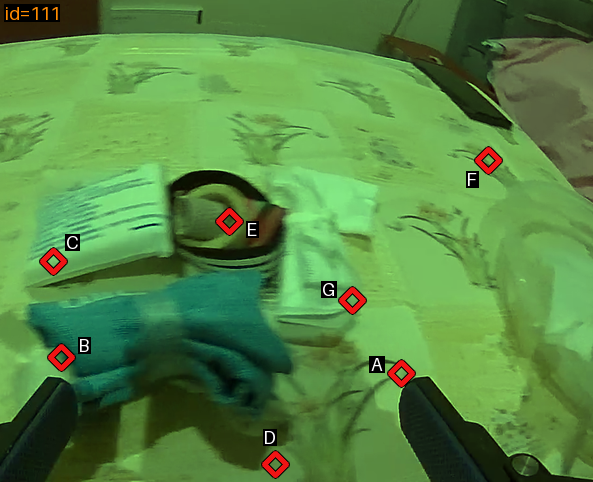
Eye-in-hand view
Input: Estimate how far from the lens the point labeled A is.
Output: Maybe 0.19 m.
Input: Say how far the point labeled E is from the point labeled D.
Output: Approximately 0.11 m.
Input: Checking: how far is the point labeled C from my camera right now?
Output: 0.16 m.
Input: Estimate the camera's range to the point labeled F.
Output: It's 0.37 m away.
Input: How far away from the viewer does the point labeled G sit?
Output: 0.19 m from the camera.
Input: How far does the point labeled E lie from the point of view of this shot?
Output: Around 0.19 m.
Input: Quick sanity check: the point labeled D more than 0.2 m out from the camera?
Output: no
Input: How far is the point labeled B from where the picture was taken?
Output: The point labeled B sits about 0.11 m away.
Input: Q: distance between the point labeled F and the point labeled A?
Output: Roughly 0.28 m.
